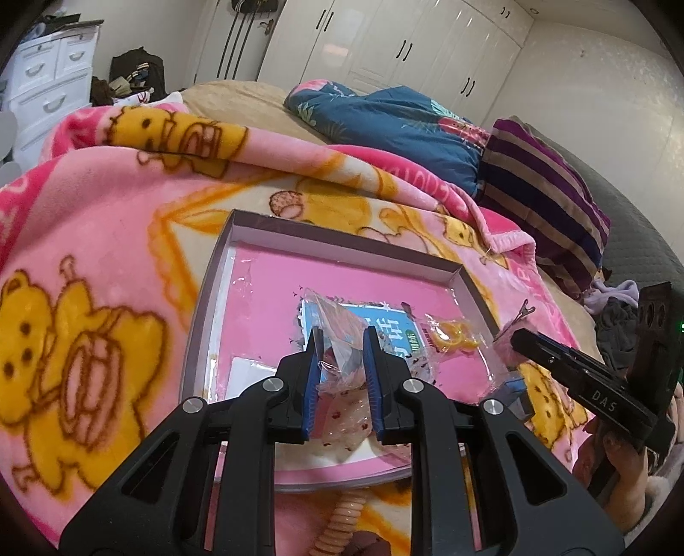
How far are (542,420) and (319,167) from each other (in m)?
0.488

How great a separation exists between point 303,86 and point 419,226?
0.730 m

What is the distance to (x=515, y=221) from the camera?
1.910ft

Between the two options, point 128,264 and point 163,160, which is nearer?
point 128,264

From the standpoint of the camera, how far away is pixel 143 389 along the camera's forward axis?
12.9 cm

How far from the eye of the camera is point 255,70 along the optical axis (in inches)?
84.74

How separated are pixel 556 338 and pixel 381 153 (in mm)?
511

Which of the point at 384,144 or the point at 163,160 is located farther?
the point at 384,144

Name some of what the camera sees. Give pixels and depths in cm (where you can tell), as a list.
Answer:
- shallow pink tray (342, 238): 28.5 cm
- striped pillow (547, 180): 51.2 cm
- blue quilt (385, 116): 58.3 cm
- pink bear blanket (86, 240)
- blue card (385, 329): 24.9 cm
- clear plastic bag (338, 325)

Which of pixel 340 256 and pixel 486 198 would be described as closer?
pixel 340 256

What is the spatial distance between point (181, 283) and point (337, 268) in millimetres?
164

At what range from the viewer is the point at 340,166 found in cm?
39.0

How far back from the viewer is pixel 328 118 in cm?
63.3

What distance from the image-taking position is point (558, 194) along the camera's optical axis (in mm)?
513

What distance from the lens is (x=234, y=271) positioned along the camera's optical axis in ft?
0.760

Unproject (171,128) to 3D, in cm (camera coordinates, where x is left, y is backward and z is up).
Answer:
(22.3, -25.3, 18.8)

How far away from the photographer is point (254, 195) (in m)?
0.331

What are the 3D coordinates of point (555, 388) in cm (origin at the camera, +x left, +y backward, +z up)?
(-33.5, -28.1, -18.2)
